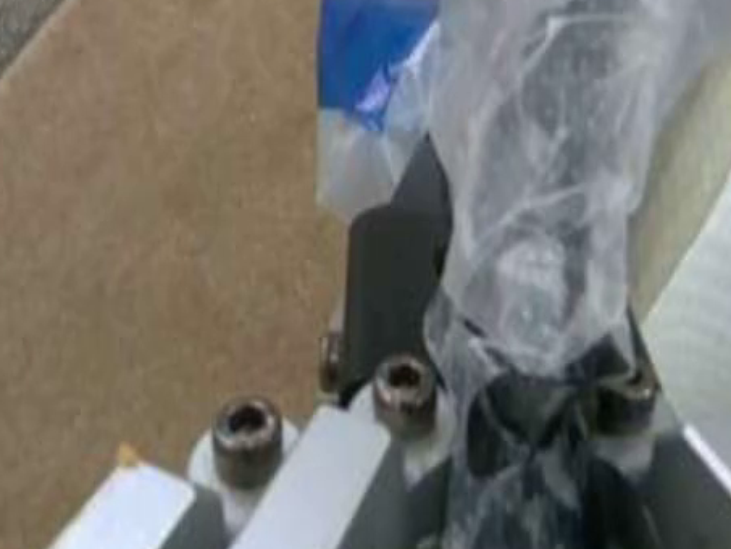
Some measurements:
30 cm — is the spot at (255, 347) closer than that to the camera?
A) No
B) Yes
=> A)
